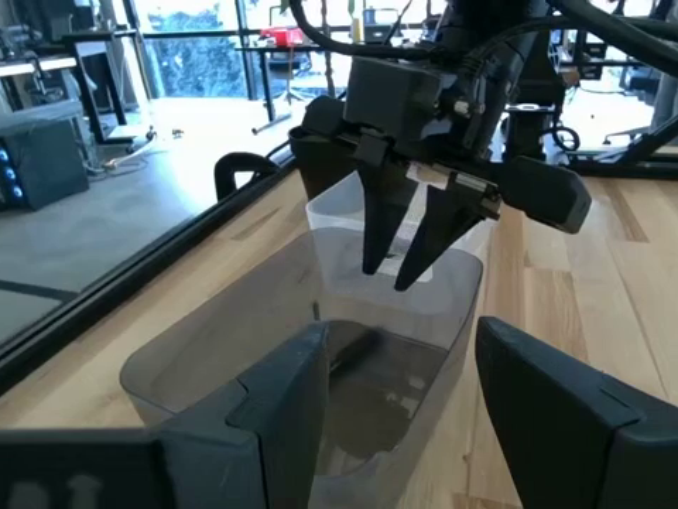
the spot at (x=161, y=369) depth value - 0.253m
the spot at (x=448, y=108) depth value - 0.227m
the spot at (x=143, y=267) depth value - 0.466m
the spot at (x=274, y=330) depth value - 0.337m
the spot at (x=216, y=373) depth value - 0.292m
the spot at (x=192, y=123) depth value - 4.207m
